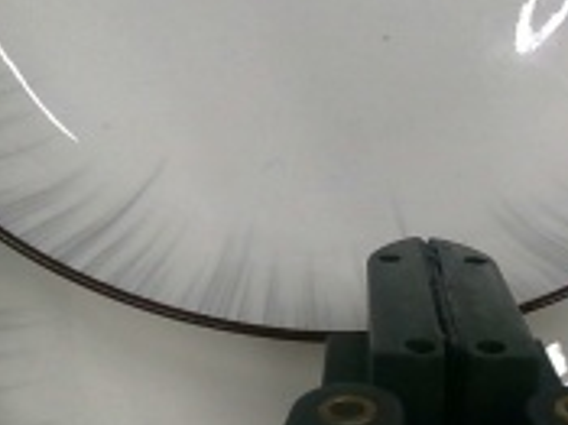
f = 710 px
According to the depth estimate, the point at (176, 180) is 0.15 m from the camera.
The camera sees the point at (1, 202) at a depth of 0.13 m.
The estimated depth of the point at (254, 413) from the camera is 0.12 m.
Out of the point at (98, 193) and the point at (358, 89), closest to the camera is the point at (98, 193).
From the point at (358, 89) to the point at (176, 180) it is 0.05 m.
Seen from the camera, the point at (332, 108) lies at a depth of 0.17 m.
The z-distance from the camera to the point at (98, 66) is 0.16 m.
